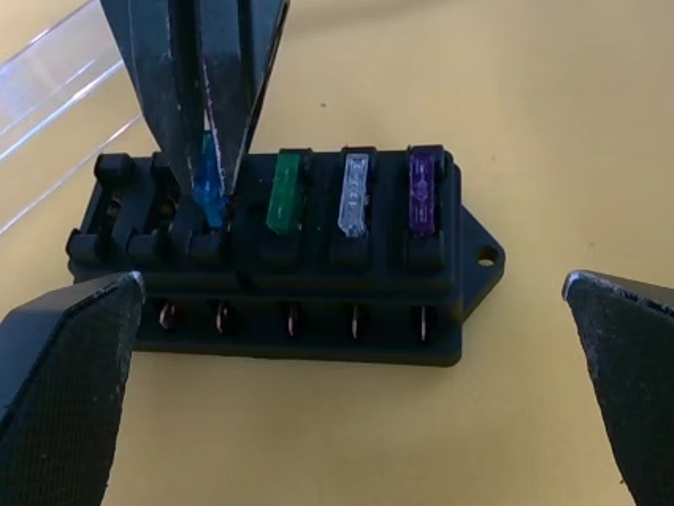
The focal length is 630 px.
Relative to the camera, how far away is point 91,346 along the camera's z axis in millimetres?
78

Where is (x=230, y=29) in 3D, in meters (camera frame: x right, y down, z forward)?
(-0.021, -0.044, 0.121)

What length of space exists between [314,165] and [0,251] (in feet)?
0.347

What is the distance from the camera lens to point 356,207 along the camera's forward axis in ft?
0.480

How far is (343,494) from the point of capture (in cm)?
14.1

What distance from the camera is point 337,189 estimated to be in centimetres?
15.5

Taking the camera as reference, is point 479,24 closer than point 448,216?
No

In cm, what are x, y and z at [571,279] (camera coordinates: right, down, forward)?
(3.9, 0.4, 10.7)

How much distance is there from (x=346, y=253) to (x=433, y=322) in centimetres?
2.9

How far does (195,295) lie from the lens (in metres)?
0.156

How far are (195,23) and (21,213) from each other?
107 millimetres

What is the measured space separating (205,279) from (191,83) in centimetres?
4.7

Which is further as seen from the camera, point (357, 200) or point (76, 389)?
point (357, 200)

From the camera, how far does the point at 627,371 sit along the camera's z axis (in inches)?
3.49

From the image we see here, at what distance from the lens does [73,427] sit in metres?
0.071

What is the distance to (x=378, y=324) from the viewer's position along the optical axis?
0.515 ft

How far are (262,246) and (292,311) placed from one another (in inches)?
0.76

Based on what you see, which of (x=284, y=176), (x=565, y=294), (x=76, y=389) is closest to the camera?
(x=76, y=389)

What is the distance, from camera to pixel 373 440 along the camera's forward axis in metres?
0.147

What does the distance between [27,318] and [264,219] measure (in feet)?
0.282

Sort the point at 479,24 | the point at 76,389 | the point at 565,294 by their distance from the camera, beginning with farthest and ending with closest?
the point at 479,24, the point at 565,294, the point at 76,389

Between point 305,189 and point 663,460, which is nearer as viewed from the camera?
point 663,460

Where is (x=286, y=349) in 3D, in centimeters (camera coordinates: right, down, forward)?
(-1.3, 2.4, 15.7)
